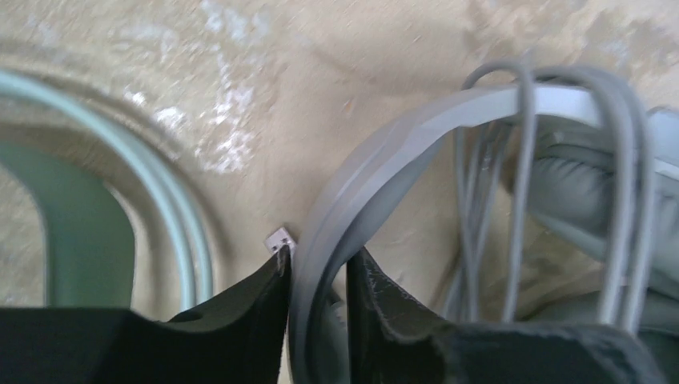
Tell me if the spot at pixel <74, 215> is farther away than the spot at pixel <575, 269>.
a: No
b: Yes
Answer: a
Can you measure the spot at pixel <291, 208> to the spot at pixel <106, 30>?
a: 10.9 centimetres
b: 20.5 centimetres
Answer: a
What distance separates the spot at pixel <233, 325> from the camera?
a: 6.1 centimetres
b: 11.4 centimetres
Answer: a
